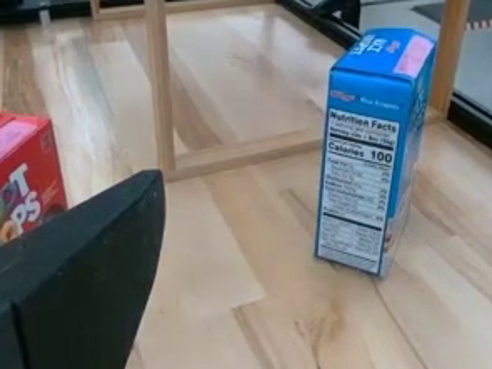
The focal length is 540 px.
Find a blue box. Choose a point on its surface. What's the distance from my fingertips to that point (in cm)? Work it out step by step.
Where the fingertips would meet: at (333, 199), depth ≈ 10.9 cm
Blue box: at (374, 149), depth ≈ 27.2 cm
Forward = object depth − fingertip depth = 27.2 − 10.9 = 16.3 cm
Right of the fingertips ≈ 3.6 cm
Down from the fingertips ≈ 0.3 cm
Total distance = √(forward² + right² + down²) = √(16.3² + 3.6² + 0.3²) = 16.7 cm
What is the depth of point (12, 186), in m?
0.195
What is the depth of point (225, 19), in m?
0.692
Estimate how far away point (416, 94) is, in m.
0.271
